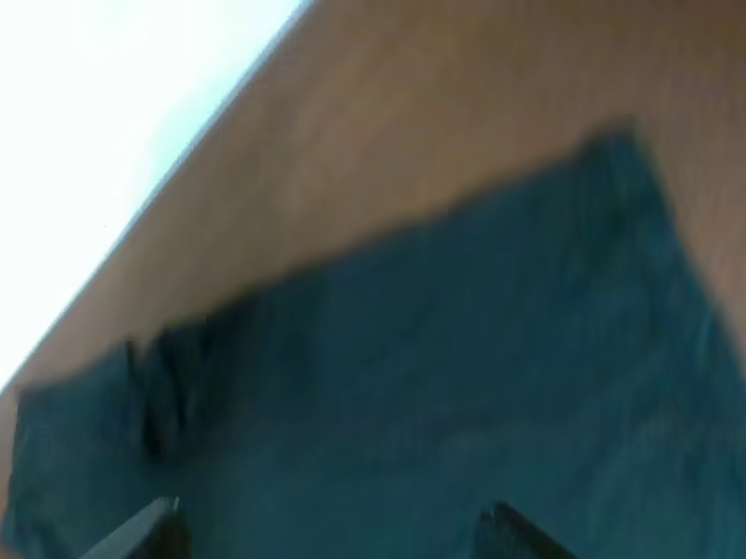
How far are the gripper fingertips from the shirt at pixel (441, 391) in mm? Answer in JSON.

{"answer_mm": 316}

